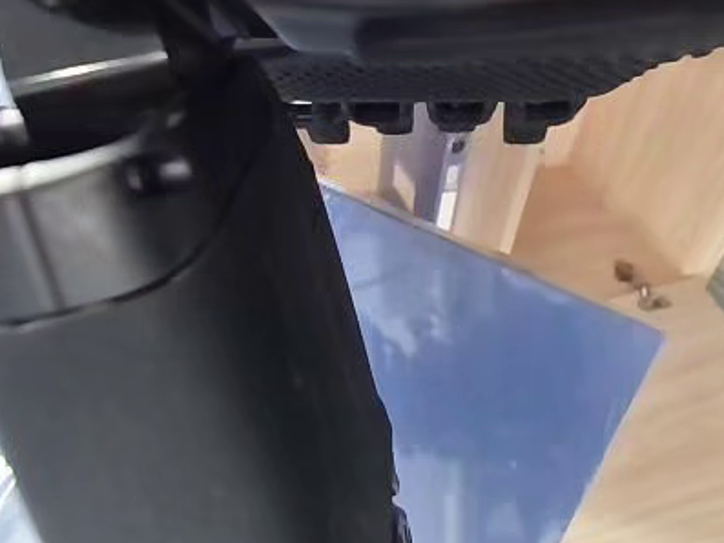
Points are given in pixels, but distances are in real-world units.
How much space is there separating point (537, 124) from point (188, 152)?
69 millimetres

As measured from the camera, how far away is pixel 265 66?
0.229 feet

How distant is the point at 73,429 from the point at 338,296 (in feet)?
0.096

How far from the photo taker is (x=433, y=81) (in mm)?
76

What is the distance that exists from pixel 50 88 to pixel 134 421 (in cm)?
2.9

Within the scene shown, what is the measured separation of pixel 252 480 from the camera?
2.05 inches

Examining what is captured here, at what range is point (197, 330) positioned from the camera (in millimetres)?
48

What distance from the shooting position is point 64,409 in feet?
0.160

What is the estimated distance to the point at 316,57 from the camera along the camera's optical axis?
0.069m

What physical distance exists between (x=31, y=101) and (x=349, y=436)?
4.5 cm

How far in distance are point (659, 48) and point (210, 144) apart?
0.162 ft

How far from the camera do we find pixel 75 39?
4.6 cm

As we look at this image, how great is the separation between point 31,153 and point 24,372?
0.062ft

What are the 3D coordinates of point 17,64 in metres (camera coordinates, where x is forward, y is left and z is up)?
(0.046, 0.029, 0.017)

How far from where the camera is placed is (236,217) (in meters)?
0.050

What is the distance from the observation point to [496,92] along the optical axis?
80 mm

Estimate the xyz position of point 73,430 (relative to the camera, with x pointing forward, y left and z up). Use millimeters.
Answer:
(49, 25, -14)

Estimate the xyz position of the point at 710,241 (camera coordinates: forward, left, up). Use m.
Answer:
(0.846, -0.548, 0.047)
